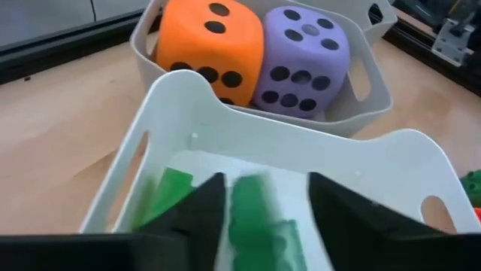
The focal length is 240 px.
Q: Along the line the hand is pointing, how far ahead of the fingertips does the white plastic tray at column 209, row 138 lie?
A: 9 centimeters
Q: Would the gripper have to move left or right to meet the white plastic tray at column 209, row 138?
A: left
